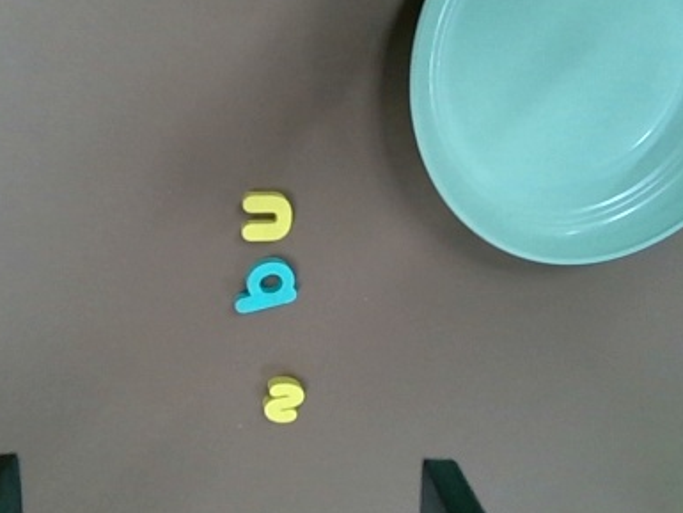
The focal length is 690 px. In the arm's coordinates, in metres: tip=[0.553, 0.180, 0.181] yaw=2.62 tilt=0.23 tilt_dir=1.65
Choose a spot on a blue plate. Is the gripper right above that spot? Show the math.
Blue plate: at (612, 18)
Where the gripper would land: (194, 231)
Gap right in the image ≈ 0.209 m
Gap up in the image ≈ 0.099 m
Image right, in the arm's axes = (cos(yaw), sin(yaw)) = (cos(2.62), sin(2.62)) = (-0.867, 0.498)
Image up, in the arm's axes = (-sin(yaw), cos(yaw)) = (-0.498, -0.867)
Move = gap right * image right + gap up * image up = 0.209 * (-0.867, 0.498) + 0.099 * (-0.498, -0.867) = (-0.231, 0.018) m
New position = tip + move = (0.553, 0.180) + (-0.231, 0.018) = (0.322, 0.198) m
Distance to move = sqrt((-0.231)^2 + 0.018^2) = 0.232 m
Lined up (within 0.02 m)? 0.232 >= 0.02, so no
